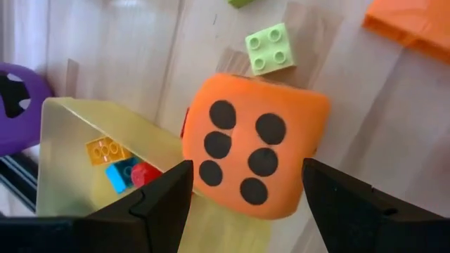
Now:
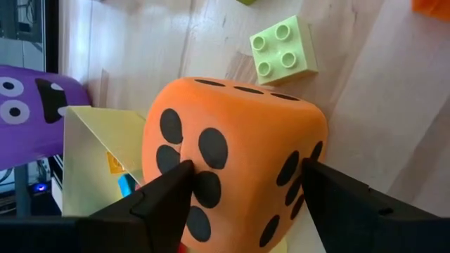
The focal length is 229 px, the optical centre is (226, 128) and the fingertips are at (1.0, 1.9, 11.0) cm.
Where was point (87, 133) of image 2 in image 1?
[70, 124]
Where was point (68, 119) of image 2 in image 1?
[47, 111]
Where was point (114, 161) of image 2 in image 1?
[96, 151]
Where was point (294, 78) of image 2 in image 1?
[280, 70]
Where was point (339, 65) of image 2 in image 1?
[312, 61]
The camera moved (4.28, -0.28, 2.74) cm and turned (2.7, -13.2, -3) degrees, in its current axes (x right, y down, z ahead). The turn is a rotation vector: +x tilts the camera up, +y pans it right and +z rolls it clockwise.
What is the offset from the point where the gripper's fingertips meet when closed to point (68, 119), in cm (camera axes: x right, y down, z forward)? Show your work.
Match in image 1: (47, 111)
Lens distortion: small
Corrected for the turn = (47, 111) rotated by (-2.7, 13.2, 3) degrees = (121, 117)
Disparity in x = 121 - 68 = 53 px
Pixels from centre = 121 - 226 = -105 px
Depth = (focal length * move right - pixels from centre * move ahead) / disparity = (229 * 4.28 - (-105) * 2.74) / 53 = (980.12 - (-287.7)) / 53 = 1267.82 / 53 = 23.9 cm
Right of the camera ≈ -16.8 cm
Down from the camera ≈ -1.0 cm
From the fingertips = (right, down, depth) - fingertips = (-16.8, -1.0, 23.9) - (1.0, 1.9, 11.0) = (-17.8, -2.9, 12.9) cm
Between the fingers? no
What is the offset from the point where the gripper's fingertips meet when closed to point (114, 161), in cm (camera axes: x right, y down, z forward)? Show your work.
Match in image 1: (96, 151)
Lens distortion: small
Corrected for the turn = (96, 151) rotated by (-2.7, 13.2, 3) degrees = (157, 154)
Disparity in x = 157 - 114 = 43 px
Pixels from centre = 157 - 226 = -69 px
Depth = (focal length * move right - pixels from centre * move ahead) / disparity = (229 * 4.28 - (-69) * 2.74) / 43 = (980.12 - (-189.06)) / 43 = 1169.18 / 43 = 27.2 cm
Right of the camera = (x - centre x) * depth / focal length = (114 - 226) * 27.2 / 229 = -13.3 cm
Down from the camera = (y - centre y) * depth / focal length = (161 - 128) * 27.2 / 229 = 3.9 cm
From the fingertips = (right, down, depth) - fingertips = (-13.3, 3.9, 27.2) - (1.0, 1.9, 11.0) = (-14.3, 2.0, 16.2) cm
Between the fingers? no
